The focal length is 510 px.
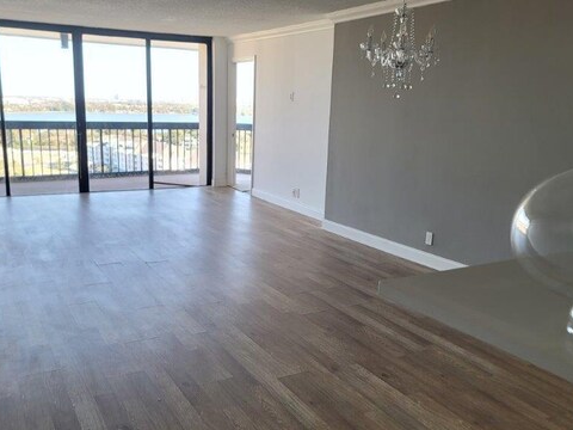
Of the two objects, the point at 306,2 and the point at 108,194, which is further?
the point at 108,194

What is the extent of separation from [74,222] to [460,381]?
15.2ft

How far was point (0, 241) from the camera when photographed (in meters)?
4.98

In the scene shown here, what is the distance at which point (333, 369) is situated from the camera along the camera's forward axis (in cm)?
286

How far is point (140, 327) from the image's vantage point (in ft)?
10.6

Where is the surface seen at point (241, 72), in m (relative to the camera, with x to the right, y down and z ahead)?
(-0.72, -2.29, 8.26)

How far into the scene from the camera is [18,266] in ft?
14.0

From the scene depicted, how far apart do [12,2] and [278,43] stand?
3.23m

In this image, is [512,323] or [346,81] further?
[346,81]

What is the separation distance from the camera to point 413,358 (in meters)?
3.03

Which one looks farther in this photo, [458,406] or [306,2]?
[306,2]

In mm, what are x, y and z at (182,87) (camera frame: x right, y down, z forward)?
(-1717, -2087, 8379)

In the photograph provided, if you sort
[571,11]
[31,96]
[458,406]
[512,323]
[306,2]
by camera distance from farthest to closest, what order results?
[31,96], [306,2], [571,11], [458,406], [512,323]

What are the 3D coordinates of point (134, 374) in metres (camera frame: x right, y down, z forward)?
(-0.80, 0.84, 2.68)

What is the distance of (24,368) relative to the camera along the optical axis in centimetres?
267

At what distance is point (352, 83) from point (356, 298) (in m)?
2.54

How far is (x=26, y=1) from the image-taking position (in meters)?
5.30

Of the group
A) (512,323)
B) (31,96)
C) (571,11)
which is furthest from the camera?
(31,96)

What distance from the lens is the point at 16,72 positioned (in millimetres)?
7083

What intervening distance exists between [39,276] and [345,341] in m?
2.51

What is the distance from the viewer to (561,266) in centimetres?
102

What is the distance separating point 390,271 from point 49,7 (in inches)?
185

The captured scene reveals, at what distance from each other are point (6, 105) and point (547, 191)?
7778mm
